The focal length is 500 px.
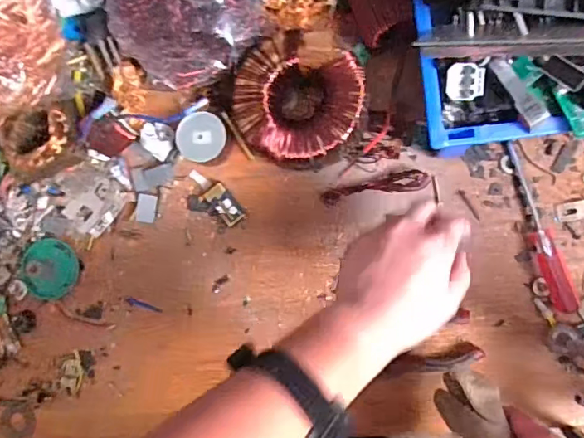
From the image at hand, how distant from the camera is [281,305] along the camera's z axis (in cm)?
53.0

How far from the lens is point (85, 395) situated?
561 mm

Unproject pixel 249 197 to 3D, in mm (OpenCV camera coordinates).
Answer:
(-46, -23, 536)

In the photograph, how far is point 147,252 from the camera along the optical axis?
555 mm

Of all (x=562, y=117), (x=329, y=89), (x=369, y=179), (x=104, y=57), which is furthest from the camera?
(x=104, y=57)

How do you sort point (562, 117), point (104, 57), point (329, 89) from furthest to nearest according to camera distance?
point (104, 57) → point (329, 89) → point (562, 117)

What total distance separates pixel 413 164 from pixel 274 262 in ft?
0.589

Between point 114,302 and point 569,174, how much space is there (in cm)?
50.1

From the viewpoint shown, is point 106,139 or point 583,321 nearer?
point 583,321

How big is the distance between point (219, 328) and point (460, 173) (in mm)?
304

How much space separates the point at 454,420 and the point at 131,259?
37.0 centimetres

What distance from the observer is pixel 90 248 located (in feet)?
1.856

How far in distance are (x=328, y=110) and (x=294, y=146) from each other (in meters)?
0.046

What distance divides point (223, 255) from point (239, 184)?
79 millimetres

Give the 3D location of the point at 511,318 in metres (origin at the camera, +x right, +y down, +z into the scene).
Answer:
(0.217, 0.099, 0.490)

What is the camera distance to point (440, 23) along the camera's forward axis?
17.18 inches

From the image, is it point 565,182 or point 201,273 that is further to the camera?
point 201,273

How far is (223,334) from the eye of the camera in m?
0.539

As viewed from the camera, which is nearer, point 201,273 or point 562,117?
point 562,117

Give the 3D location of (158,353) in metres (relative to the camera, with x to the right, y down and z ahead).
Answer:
(-0.149, 0.150, 0.550)

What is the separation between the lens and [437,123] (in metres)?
0.429

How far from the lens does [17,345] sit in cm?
57.6

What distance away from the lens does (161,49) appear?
0.503 m
